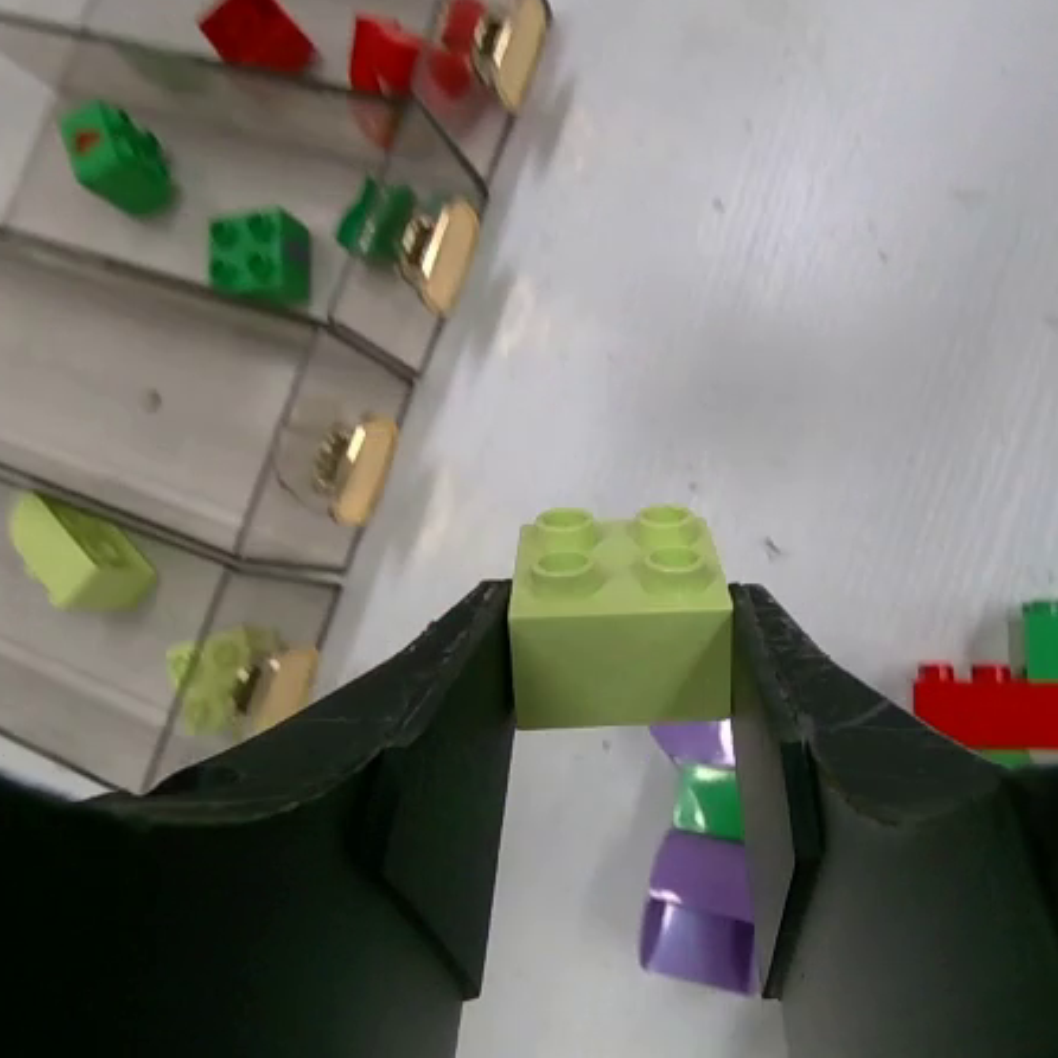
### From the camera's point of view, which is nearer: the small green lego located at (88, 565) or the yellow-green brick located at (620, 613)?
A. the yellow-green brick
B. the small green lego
A. the yellow-green brick

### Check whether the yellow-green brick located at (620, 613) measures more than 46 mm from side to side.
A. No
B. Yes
A. No

